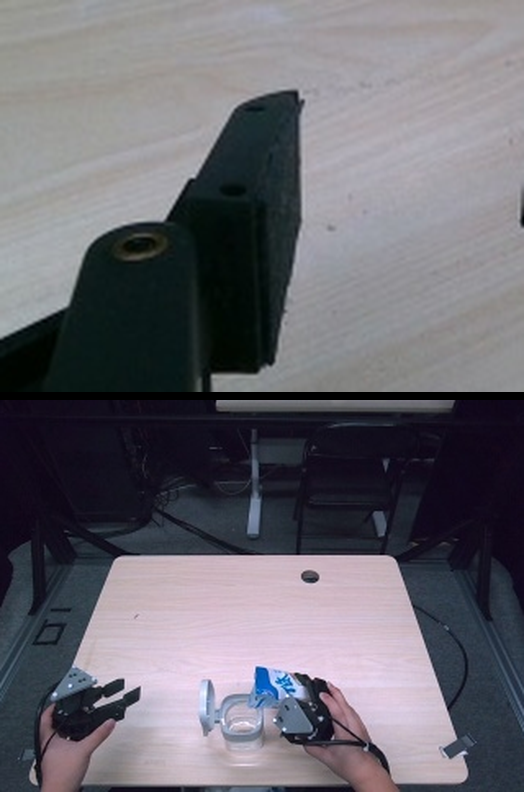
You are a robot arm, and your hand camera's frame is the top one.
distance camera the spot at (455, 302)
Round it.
0.19 m
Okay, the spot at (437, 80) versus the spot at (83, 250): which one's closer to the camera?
the spot at (83, 250)
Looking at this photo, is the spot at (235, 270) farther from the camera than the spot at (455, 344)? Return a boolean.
false
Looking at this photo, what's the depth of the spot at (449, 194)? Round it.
0.21 m
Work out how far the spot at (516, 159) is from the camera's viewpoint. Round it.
0.22 m
